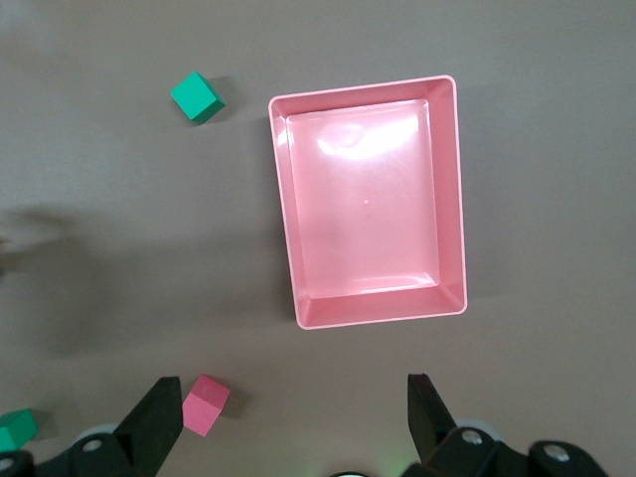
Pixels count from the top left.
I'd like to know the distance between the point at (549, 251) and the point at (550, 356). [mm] Roughly 184 mm.
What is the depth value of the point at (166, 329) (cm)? Roughly 66.4 cm.
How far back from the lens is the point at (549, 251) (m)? Roughly 0.618 m.
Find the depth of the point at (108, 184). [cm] Roughly 61.9 cm.
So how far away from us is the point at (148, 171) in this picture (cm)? Roughly 61.3 cm.
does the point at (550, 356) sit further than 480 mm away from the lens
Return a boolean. True
